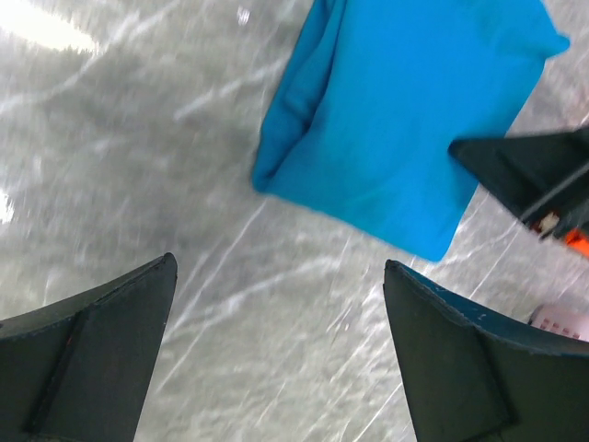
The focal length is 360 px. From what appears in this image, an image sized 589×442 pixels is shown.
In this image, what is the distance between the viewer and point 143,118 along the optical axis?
0.187 meters

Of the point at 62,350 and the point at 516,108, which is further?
the point at 516,108

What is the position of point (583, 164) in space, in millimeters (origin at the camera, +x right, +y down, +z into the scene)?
(181, -37, 222)

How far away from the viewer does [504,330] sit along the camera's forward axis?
0.078m

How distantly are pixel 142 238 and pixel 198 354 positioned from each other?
0.098 metres

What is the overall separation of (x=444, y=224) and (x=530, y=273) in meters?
0.264

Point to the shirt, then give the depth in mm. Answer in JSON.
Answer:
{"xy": [405, 120], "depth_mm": 256}

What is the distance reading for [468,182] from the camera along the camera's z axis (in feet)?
0.991

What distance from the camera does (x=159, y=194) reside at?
0.670 ft

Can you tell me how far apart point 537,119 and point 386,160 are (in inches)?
8.87

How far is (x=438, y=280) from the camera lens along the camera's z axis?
374 mm

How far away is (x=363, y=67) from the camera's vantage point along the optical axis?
0.741ft

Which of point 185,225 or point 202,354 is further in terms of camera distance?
point 202,354

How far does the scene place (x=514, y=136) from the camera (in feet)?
0.839

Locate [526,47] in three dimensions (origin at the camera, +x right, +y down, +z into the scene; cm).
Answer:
(18.4, -13.8, 28.0)

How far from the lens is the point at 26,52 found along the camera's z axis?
15.6cm

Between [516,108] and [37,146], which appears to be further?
[516,108]

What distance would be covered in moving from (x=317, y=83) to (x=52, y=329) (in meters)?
0.191
